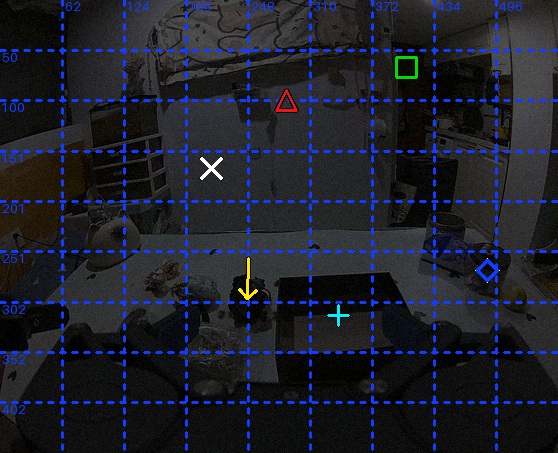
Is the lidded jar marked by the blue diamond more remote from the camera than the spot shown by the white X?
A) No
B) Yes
A
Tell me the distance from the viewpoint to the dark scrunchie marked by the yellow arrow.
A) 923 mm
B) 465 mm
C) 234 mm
B
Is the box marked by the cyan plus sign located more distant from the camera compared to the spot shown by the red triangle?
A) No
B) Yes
A
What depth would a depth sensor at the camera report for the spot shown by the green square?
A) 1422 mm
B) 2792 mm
B
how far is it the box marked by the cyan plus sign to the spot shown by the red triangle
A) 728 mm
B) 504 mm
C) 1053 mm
C
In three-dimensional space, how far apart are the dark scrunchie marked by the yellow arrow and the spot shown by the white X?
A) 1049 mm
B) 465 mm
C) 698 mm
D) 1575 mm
A
